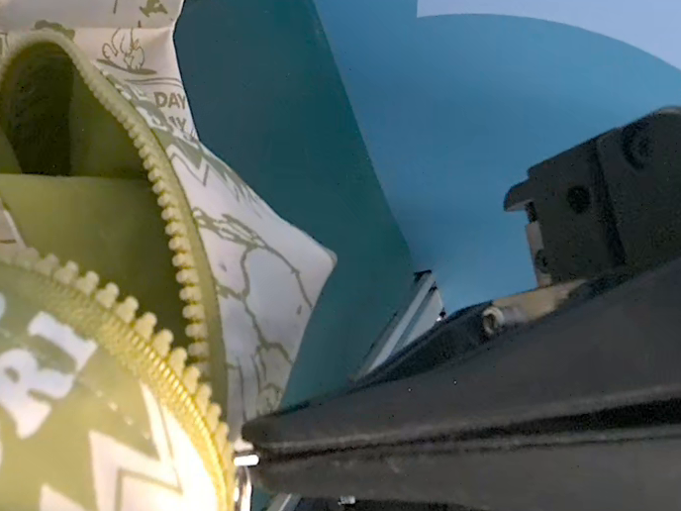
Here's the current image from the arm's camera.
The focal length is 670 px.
> How far back from the lens is the surface at (x=546, y=52)? Answer in a sentence.
Measured from the camera, the surface at (x=546, y=52) is 64.6 centimeters away.
> From this vantage point, how far off is the surface at (x=292, y=118)? Answer in a sentence.
The surface at (x=292, y=118) appears at a camera distance of 57.6 centimeters.
> Is the distance from the camera to the surface at (x=417, y=258) greater than the distance to the surface at (x=676, y=16)? Write 1 for yes and 0 for no.
1
> What distance separates the surface at (x=463, y=103) from the camera? Answer in a sentence.
The range from the camera to the surface at (x=463, y=103) is 68.3 centimeters.
